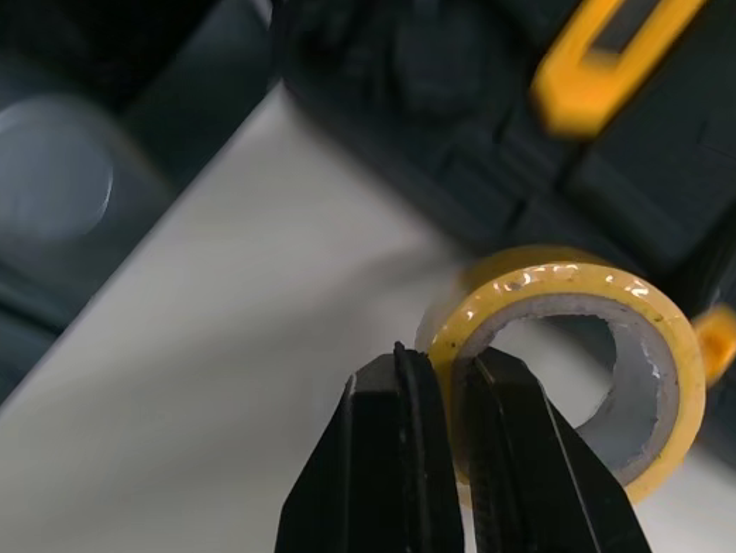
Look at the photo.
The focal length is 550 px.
From the camera's viewpoint, the farther of the spot at (x=615, y=390) and the spot at (x=453, y=397) is the spot at (x=615, y=390).
Of the spot at (x=716, y=258) and the spot at (x=420, y=432), the one sitting further away is the spot at (x=716, y=258).
The z-distance from the camera to the spot at (x=464, y=493) is 9.4 centimetres.
The depth at the spot at (x=282, y=78) is 13.9 centimetres.
Straight-line distance, the spot at (x=453, y=397) to the spot at (x=716, y=258): 8.8 centimetres.
Seen from the camera, the spot at (x=41, y=154) lies at a depth of 27.3 centimetres.
